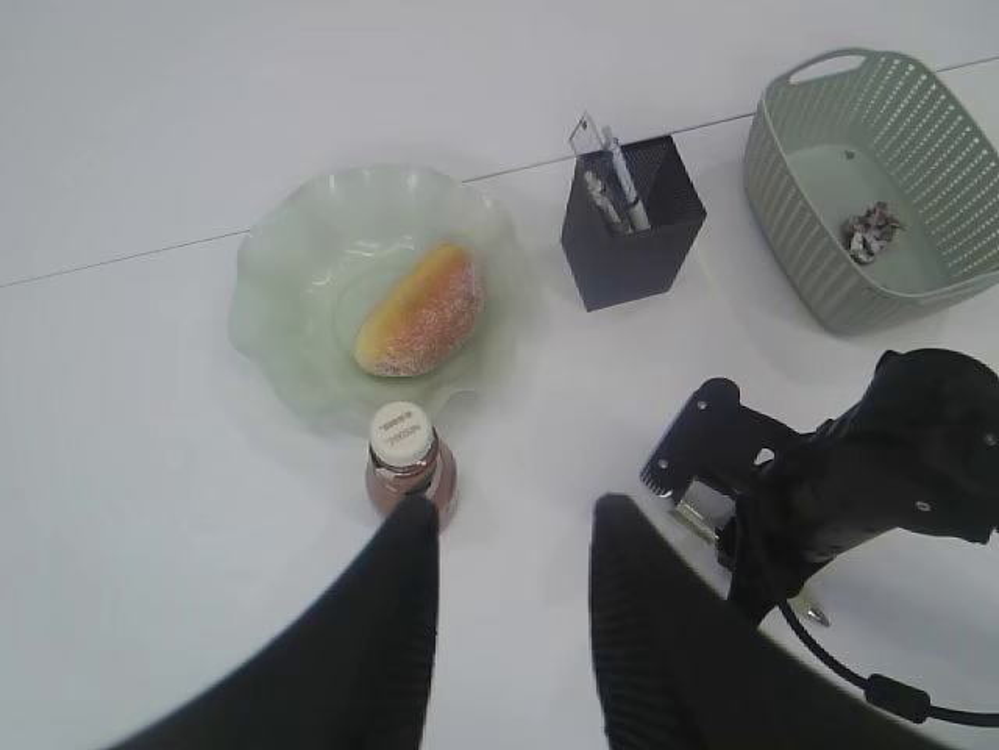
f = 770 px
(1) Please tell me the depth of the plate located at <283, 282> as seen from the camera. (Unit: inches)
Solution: 22.9 inches
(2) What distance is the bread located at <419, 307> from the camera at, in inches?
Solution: 21.3 inches
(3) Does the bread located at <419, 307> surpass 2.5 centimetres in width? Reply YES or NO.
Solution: YES
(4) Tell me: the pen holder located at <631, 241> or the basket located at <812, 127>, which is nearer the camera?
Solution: The pen holder
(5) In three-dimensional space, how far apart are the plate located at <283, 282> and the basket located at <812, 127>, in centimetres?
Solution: 46.2 centimetres
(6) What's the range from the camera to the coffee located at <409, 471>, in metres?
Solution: 0.405 metres
